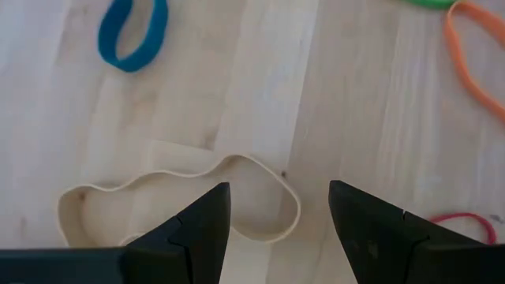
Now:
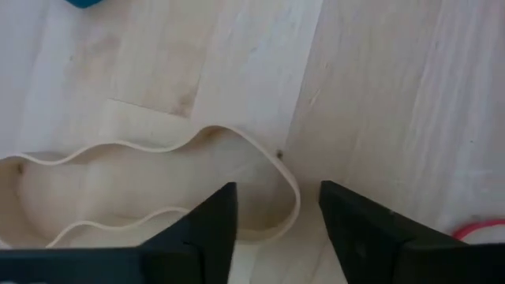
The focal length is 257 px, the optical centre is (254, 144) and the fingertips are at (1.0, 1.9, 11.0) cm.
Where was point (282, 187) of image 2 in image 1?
[287, 198]
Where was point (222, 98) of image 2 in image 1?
[237, 134]
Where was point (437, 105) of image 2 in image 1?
[398, 130]
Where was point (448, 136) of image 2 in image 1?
[409, 152]
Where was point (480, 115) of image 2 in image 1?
[431, 136]
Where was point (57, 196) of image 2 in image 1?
[113, 215]
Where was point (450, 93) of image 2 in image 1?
[407, 121]
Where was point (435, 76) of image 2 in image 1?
[395, 109]
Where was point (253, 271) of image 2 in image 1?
[268, 271]
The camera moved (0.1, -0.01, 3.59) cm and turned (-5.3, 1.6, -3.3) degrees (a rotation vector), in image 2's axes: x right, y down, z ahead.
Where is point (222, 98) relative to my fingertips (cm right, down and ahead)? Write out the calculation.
In image 1: (237, 134)
Lens distortion: small
Corrected for the turn = (237, 134) rotated by (5.3, -1.6, 3.3) degrees = (231, 109)
Parallax in y = 109 − 98 = 11 px
Pixels from centre = 109 − 144 = -35 px
Depth = (focal length × move down − pixels from centre × move ahead) ÷ parallax = (257 × (-0.01) − (-35) × 3.59) ÷ 11 = (-2.57 − (-125.65)) ÷ 11 = 123.08 ÷ 11 = 11.2 cm
Right of the camera = (x − centre x) × depth ÷ focal length = (222 − 254) × 11.2 ÷ 257 = -1.4 cm
Down from the camera = (y − centre y) × depth ÷ focal length = (98 − 144) × 11.2 ÷ 257 = -2.0 cm
Offset = (right, down, depth) − fingertips = (-1.4, -2.0, 11.2) − (1.0, 1.9, 11.0) = (-2.4, -3.9, 0.2) cm
Is that point where the fingertips would close? no
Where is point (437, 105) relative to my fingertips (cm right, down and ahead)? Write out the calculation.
In image 1: (398, 130)
Lens distortion: small
Corrected for the turn = (398, 130) rotated by (5.3, -1.6, 3.3) degrees = (391, 114)
Parallax in x = 391 − 437 = -46 px
Pixels from centre = 391 − 254 = 137 px
Depth = (focal length × move right − pixels from centre × move ahead) ÷ parallax = (257 × 0.1 − 137 × 3.59) ÷ (-46) = (25.7 − 491.83) ÷ (-46) = -466.13 ÷ (-46) = 10.1 cm
Right of the camera = (x − centre x) × depth ÷ focal length = (437 − 254) × 10.1 ÷ 257 = 7.2 cm
Down from the camera = (y − centre y) × depth ÷ focal length = (105 − 144) × 10.1 ÷ 257 = -1.5 cm
Offset = (right, down, depth) − fingertips = (7.2, -1.5, 10.1) − (1.0, 1.9, 11.0) = (6.2, -3.4, -0.9) cm
Is that point where the fingertips would close? no
